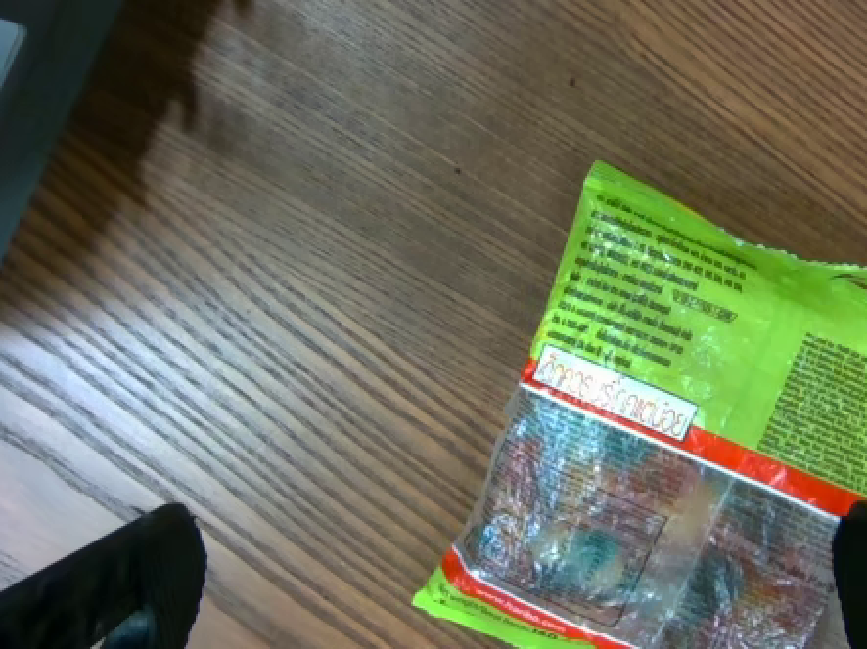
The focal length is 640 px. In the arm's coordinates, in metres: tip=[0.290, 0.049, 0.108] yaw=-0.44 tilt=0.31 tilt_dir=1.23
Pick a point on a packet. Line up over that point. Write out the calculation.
Packet: at (752, 380)
Where the gripper would land: (531, 374)
Offset right in the picture ~ 0.065 m
Offset up in the picture ~ 0.002 m
Picture right, in the arm's axes = (cos(yaw), sin(yaw)) = (cos(-0.44), sin(-0.44)) = (0.905, -0.426)
Picture up, in the arm's axes = (-sin(yaw), cos(yaw)) = (0.426, 0.905)
Move = offset right * picture right + offset up * picture up = 0.065 * (0.905, -0.426) + 0.002 * (0.426, 0.905) = (0.060, -0.026) m
Target = tip + move = (0.290, 0.049) + (0.060, -0.026) = (0.350, 0.023) m
Length of the move = sqrt(0.060**2 + (-0.026)**2) = 0.065 m
Already lined up (within 0.02 m)? 0.065 >= 0.02, so no
